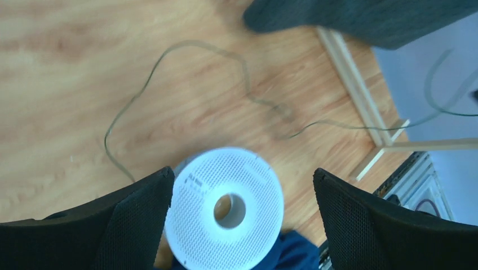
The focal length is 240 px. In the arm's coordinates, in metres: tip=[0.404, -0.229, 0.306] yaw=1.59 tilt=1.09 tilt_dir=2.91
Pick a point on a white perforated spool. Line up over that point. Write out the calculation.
White perforated spool: pixel (228, 171)
Where the gripper would land: (169, 171)
Error right in the image ≈ 0.079 m
Error up in the image ≈ 0.002 m
Image right, in the arm's axes = (cos(yaw), sin(yaw)) = (cos(1.59), sin(1.59)) = (-0.019, 1.000)
Image up, in the arm's axes = (-sin(yaw), cos(yaw)) = (-1.000, -0.019)
Move = error right · image right + error up · image up = 0.079 · (-0.019, 1.000) + 0.002 · (-1.000, -0.019) = (-0.004, 0.079) m
New position = tip + move = (0.404, -0.229) + (-0.004, 0.079) = (0.400, -0.150) m
Length of the move = √((-0.004)² + 0.079²) = 0.079 m
Lined up before the move (within 0.02 m)? 0.079 ≥ 0.02, so no
